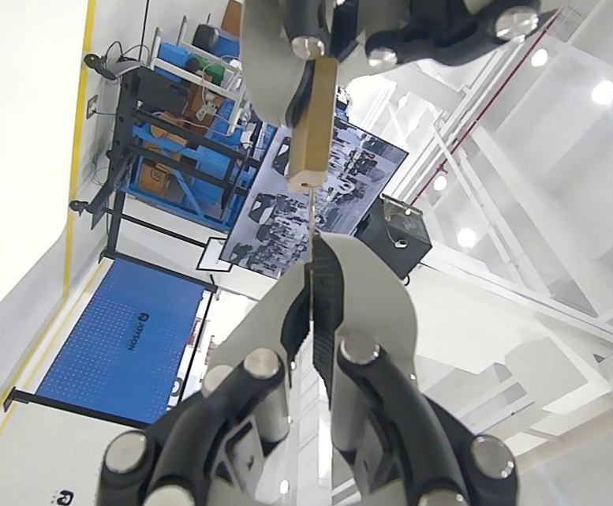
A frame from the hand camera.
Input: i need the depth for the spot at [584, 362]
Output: roughly 3.29m
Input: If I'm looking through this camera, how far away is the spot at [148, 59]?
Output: roughly 2.64m
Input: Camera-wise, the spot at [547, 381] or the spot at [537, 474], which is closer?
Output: the spot at [547, 381]
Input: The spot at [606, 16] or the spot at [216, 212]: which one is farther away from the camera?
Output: the spot at [606, 16]
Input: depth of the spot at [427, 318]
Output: roughly 3.50m
